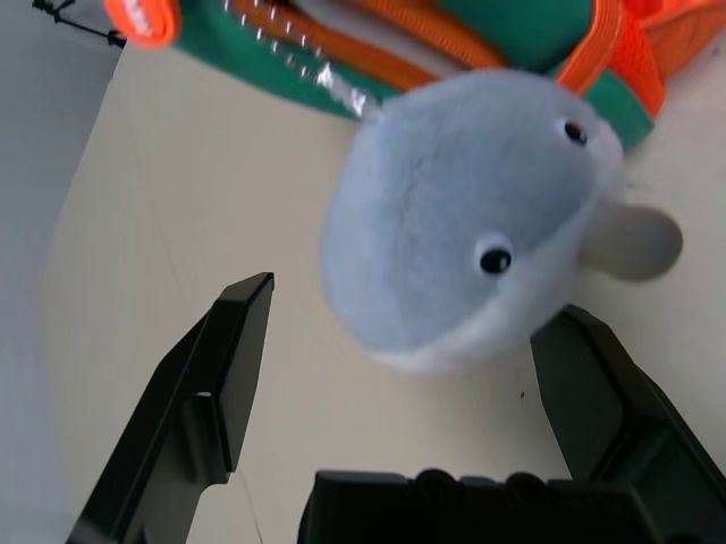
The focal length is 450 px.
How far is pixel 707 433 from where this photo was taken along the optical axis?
0.189 meters

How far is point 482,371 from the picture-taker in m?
0.250

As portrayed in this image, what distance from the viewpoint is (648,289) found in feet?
0.674

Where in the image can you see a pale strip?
(380,28)

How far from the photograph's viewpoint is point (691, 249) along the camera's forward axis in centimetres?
19.4

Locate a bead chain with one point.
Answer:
(328, 79)
